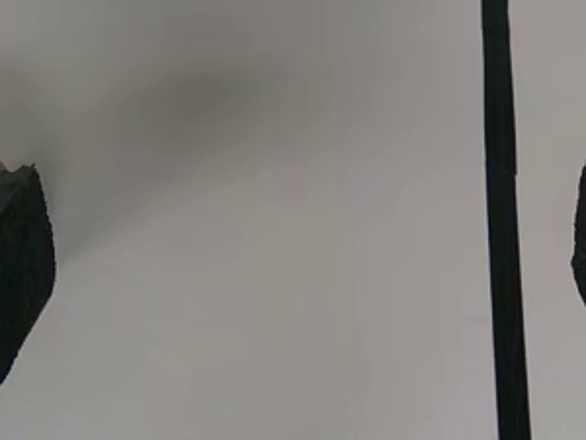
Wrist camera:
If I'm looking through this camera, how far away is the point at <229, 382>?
42.2 cm
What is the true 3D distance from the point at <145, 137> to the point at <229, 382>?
15.4 cm
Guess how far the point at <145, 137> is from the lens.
47.1 cm
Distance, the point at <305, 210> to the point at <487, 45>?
16.4 cm
